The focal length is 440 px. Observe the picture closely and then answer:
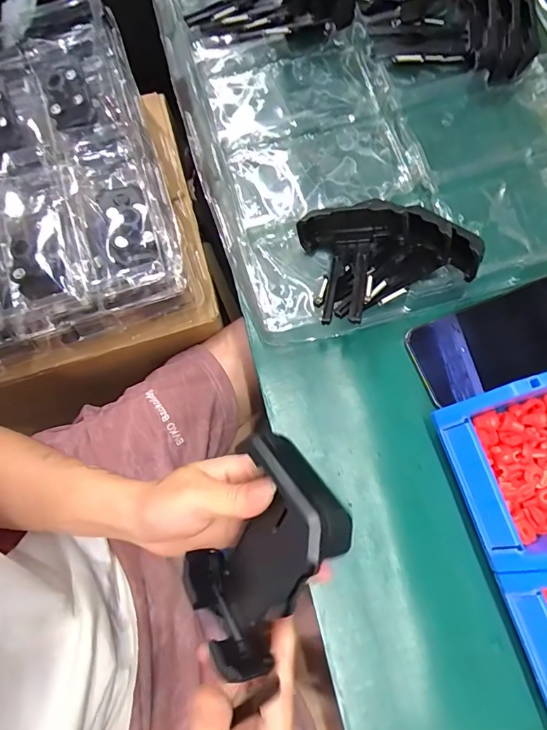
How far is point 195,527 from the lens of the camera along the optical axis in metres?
0.297

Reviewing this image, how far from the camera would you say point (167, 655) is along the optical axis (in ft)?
1.623

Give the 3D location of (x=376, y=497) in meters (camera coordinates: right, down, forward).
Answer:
(0.084, 0.108, 0.361)

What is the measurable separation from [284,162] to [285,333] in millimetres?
182

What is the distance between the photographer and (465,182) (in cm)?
42.9

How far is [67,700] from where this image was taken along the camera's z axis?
1.216ft

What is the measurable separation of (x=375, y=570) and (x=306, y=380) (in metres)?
0.162

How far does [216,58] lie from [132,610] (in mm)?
584

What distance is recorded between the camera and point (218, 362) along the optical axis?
590 millimetres

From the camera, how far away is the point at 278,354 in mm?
397

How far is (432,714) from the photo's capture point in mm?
323

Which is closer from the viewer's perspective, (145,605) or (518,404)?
(518,404)

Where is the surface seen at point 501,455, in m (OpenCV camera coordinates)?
(0.179, 0.071, 0.346)

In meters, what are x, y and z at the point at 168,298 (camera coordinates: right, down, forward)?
(-0.128, -0.081, 0.540)

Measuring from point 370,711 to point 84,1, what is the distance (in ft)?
2.546

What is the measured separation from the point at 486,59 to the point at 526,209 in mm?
158

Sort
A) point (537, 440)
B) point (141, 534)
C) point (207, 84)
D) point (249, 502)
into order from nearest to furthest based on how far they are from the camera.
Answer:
point (249, 502), point (141, 534), point (537, 440), point (207, 84)

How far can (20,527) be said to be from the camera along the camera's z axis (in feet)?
1.216

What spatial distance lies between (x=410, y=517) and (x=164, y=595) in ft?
1.067

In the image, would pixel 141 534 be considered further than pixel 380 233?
No

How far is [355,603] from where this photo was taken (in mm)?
339

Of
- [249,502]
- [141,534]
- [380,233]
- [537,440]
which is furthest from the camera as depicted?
[380,233]

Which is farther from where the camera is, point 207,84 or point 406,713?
point 207,84
